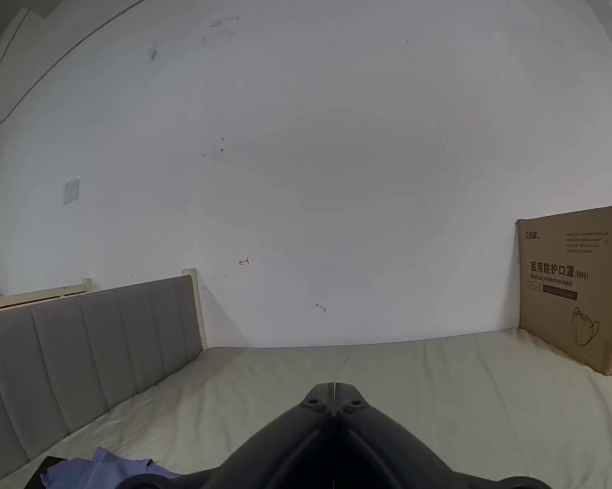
depth at the spot at 468,90 = 1037 millimetres
depth to the spot at 454,264 = 1059 millimetres
nearer of the spot at 302,204 and the spot at 520,344 = The spot at 520,344
measured depth of the spot at 372,305 = 1122 millimetres
the spot at 286,168 depth estimate = 1200 millimetres
dist the spot at 302,204 to the spot at 520,344 = 1067 millimetres
